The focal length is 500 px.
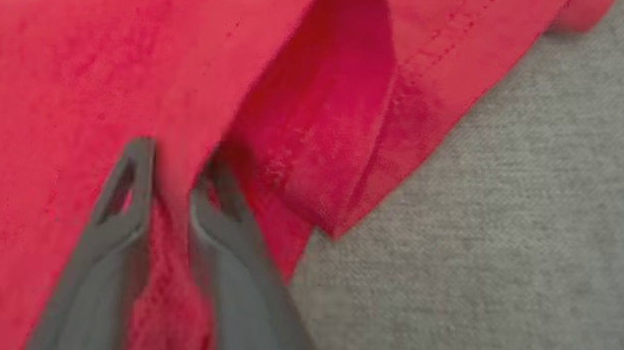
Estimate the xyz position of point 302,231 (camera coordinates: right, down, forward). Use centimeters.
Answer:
(-0.3, 1.2, 11.6)

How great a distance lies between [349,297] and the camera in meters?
0.111

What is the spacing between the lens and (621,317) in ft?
0.354

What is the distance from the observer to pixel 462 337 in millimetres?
107

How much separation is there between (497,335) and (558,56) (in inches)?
2.80

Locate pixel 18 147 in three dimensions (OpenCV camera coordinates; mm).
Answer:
(-76, -7, 117)

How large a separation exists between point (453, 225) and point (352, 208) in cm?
2.1

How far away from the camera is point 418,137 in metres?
0.127

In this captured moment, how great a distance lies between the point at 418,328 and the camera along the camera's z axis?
0.108 meters

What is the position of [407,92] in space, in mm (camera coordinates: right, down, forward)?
(22, -20, 127)

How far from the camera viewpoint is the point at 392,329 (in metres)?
0.108

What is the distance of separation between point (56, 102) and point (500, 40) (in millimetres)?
115

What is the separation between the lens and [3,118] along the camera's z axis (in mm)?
121

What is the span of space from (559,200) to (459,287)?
1.14 inches

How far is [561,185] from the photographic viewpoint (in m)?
0.121

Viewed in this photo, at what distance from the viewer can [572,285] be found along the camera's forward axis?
111 millimetres

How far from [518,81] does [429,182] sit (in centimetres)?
3.6
